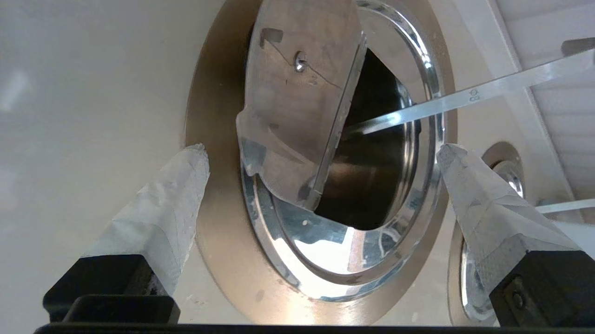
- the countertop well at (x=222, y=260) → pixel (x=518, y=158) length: 20.6 inches
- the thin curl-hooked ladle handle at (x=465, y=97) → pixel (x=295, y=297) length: 8.7 inches
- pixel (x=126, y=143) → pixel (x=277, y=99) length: 3.4 inches
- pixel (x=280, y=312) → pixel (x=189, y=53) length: 6.7 inches
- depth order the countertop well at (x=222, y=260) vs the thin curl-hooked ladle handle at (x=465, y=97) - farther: The thin curl-hooked ladle handle
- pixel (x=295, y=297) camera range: 8.3 inches
